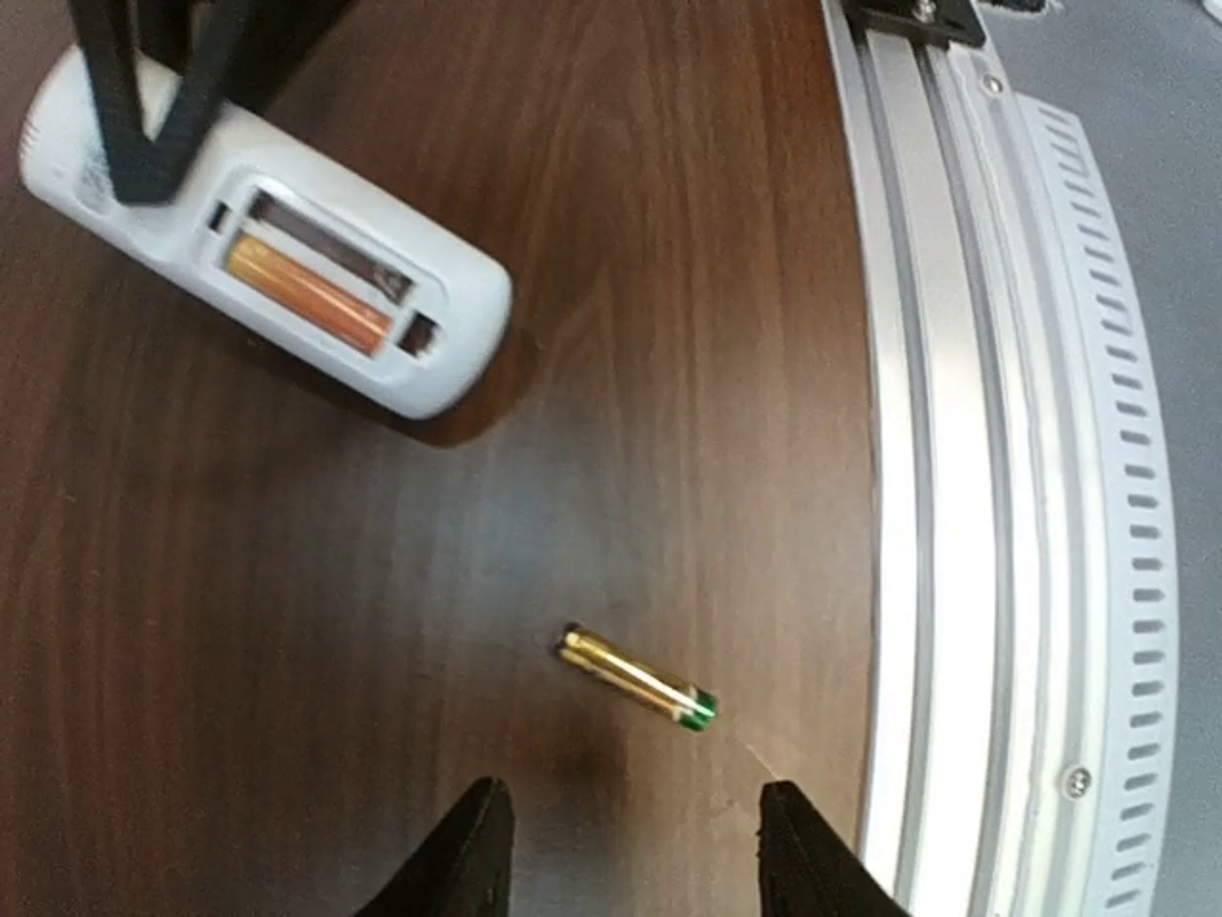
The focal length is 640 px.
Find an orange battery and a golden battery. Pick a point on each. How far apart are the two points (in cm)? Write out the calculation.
Orange battery: pixel (302, 291), depth ≈ 12.9 cm
Golden battery: pixel (676, 698), depth ≈ 15.9 cm
Offset in the image plane ≈ 13.1 cm
Depth offset = 15.9 - 12.9 = 3.0 cm
Distance = √(offset in the image plane² + depth offset²) = √(13.1² + 3.0²) = 13.4 cm
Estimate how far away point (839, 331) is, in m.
0.189
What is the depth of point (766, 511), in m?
0.175
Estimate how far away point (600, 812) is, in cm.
15.5
